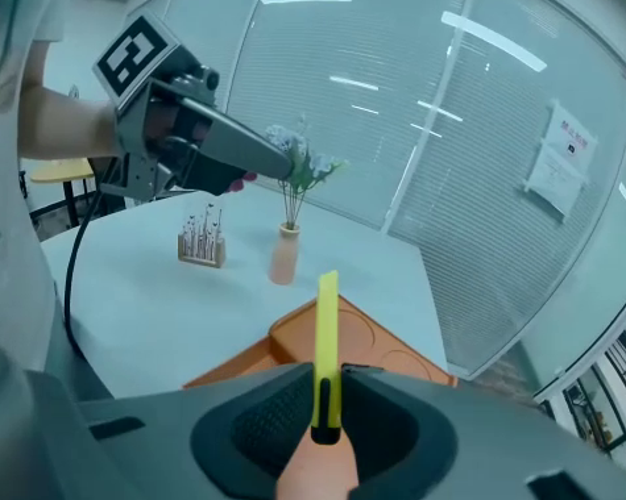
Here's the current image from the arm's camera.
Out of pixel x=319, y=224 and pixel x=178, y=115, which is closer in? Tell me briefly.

The closer one is pixel x=178, y=115.

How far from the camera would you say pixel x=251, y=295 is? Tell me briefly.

I'd estimate 39.3 centimeters.

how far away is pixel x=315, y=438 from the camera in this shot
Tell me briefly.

Approximately 8.4 centimeters.

